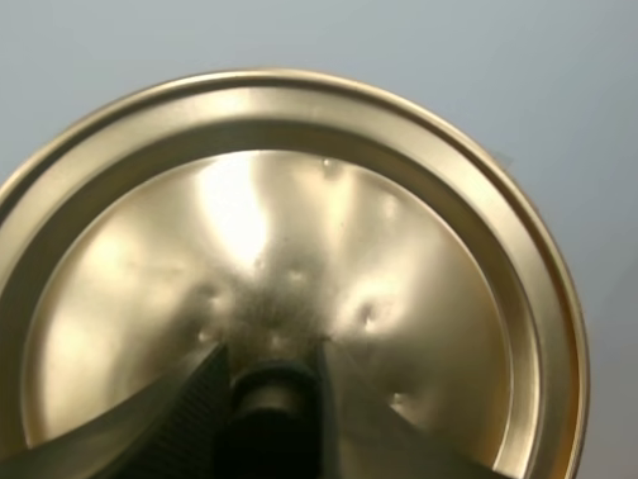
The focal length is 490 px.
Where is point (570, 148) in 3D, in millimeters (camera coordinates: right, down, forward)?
(186, -67, 360)

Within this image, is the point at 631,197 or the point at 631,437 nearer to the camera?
the point at 631,197

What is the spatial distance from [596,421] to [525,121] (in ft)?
1.096

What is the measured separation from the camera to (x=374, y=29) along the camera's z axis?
0.304m

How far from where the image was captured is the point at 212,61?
294mm

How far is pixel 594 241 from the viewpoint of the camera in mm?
396

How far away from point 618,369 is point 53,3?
1.776ft

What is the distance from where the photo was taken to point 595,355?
450mm

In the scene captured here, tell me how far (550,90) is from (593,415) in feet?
1.096

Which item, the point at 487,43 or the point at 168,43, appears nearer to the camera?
the point at 168,43

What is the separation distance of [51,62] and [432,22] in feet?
0.748

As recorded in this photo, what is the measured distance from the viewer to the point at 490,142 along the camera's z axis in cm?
34.3

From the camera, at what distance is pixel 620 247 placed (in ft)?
1.334

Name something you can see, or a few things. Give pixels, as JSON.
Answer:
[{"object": "black knob", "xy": [270, 446]}, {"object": "lid", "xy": [291, 229]}]

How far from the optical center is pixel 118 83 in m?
0.287

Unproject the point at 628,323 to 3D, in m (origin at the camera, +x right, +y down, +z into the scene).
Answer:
(0.285, 0.078, 0.445)

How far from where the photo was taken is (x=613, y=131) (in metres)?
0.363

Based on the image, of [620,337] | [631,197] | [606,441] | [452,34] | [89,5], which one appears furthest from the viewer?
[606,441]
